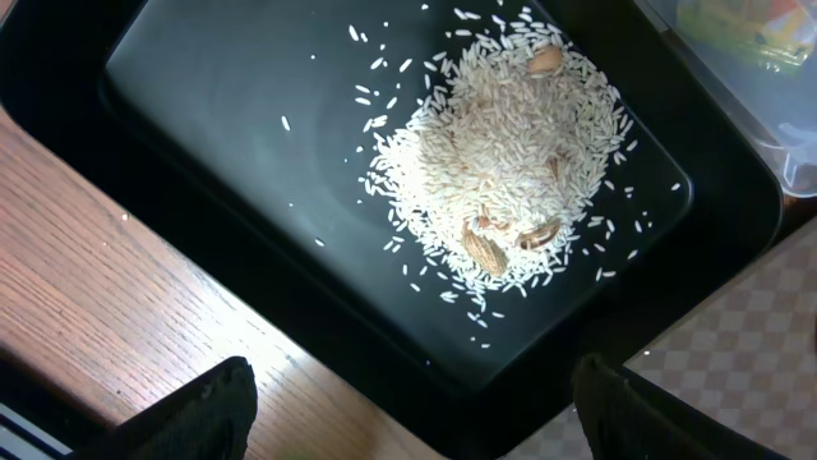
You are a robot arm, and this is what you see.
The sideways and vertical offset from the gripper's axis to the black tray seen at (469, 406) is 3.3 centimetres to the right and 11.8 centimetres down.
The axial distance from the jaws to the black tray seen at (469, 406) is 9.4 centimetres.
